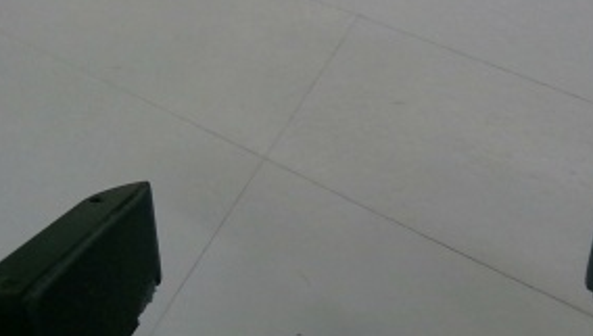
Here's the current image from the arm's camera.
- The point at (x=122, y=220) is less than 4 centimetres from camera, true?
- No.
- Depth comparison between the point at (x=581, y=140) and the point at (x=447, y=36): which is farther?
- My answer is the point at (x=447, y=36).
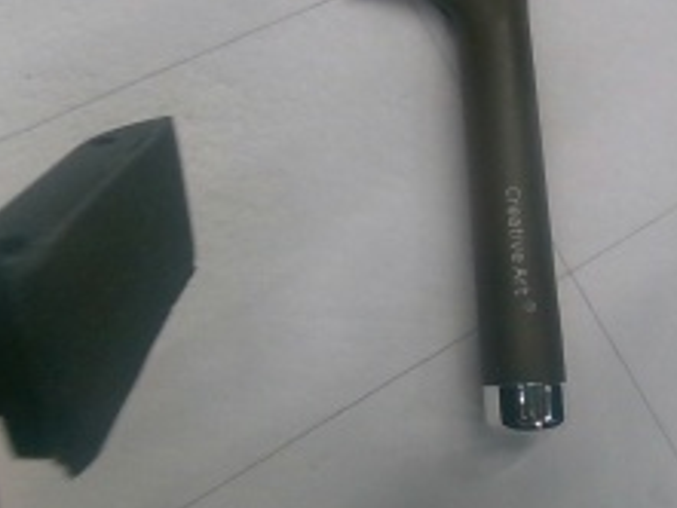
- The point at (x=111, y=224) is less than 20 centimetres from camera, true?
- Yes.
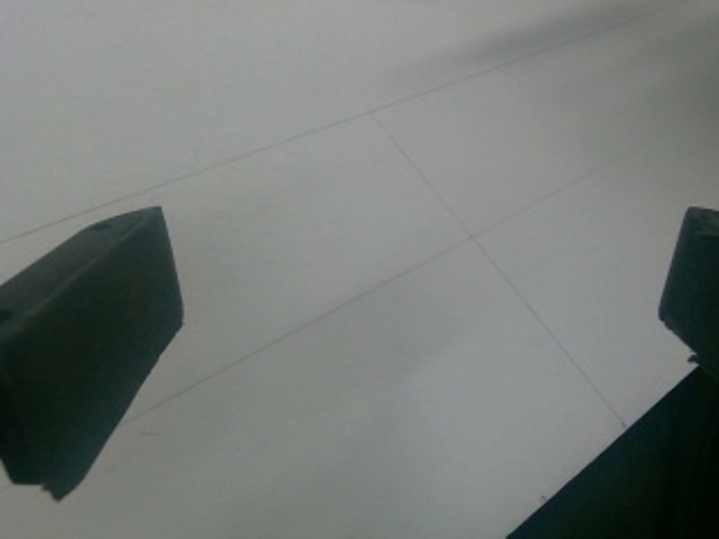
- The point at (x=432, y=272) is less than 10 centimetres from camera, true?
- No.
